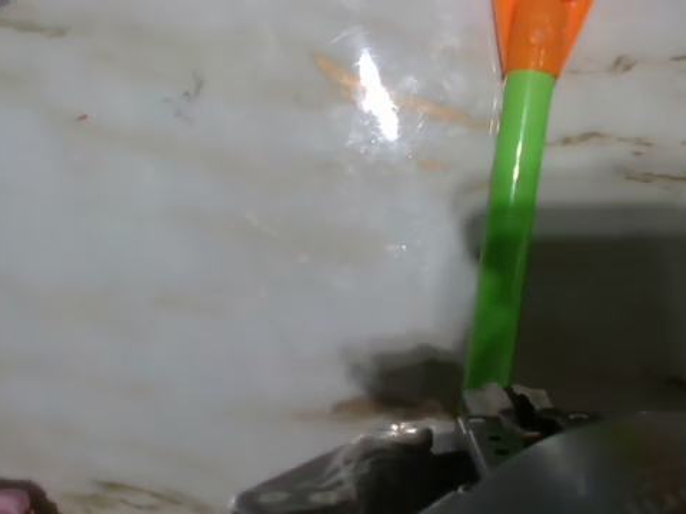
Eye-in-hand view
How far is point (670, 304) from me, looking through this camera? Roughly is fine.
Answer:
The camera is 28 cm from point (670, 304).
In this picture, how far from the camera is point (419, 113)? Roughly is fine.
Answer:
About 28 cm.
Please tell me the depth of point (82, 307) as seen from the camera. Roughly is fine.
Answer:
Somewhere near 31 cm.
